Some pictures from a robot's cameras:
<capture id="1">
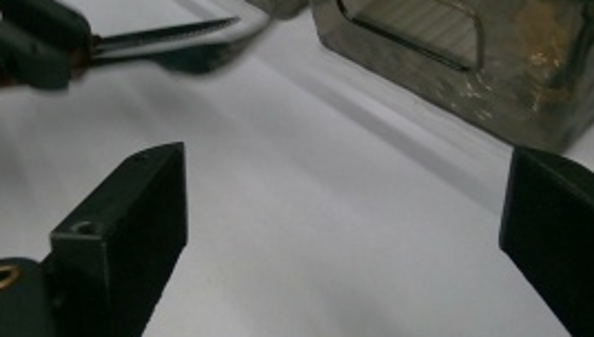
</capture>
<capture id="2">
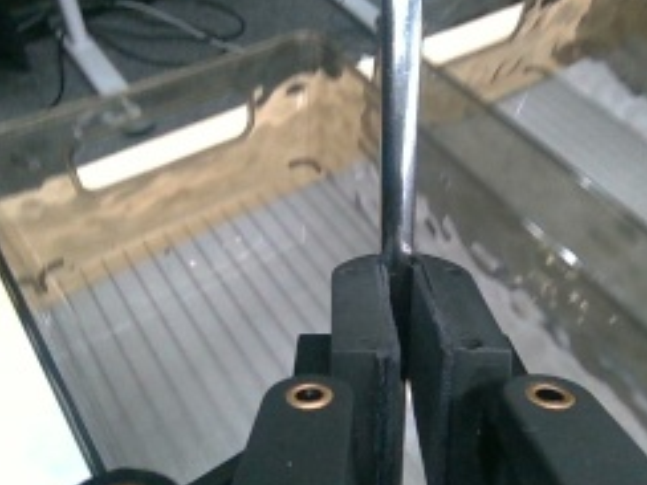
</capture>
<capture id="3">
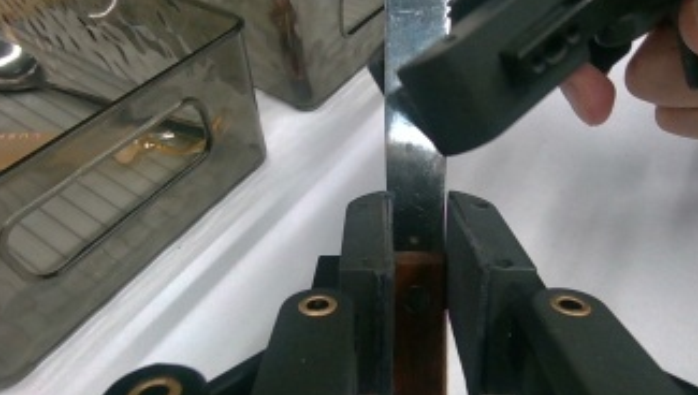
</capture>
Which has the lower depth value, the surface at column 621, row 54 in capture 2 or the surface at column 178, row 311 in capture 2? The surface at column 178, row 311 in capture 2
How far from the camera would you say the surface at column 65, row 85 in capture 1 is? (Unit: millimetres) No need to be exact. 195 mm
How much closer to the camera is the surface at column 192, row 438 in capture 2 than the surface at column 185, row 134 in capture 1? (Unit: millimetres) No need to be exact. 44 mm
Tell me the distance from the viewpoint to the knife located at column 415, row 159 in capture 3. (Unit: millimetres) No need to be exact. 90 mm
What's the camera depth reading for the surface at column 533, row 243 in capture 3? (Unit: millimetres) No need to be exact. 210 mm
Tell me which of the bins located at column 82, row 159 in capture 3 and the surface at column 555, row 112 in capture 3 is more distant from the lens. The surface at column 555, row 112 in capture 3
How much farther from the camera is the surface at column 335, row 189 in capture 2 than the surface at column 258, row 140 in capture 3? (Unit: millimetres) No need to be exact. 69 mm
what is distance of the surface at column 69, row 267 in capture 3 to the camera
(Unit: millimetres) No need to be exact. 172 mm
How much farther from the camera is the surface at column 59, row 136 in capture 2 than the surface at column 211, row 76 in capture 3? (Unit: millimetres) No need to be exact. 42 mm
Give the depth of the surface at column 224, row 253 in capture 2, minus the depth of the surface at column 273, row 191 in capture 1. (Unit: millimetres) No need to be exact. 56 mm
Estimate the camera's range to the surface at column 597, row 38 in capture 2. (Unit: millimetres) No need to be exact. 358 mm
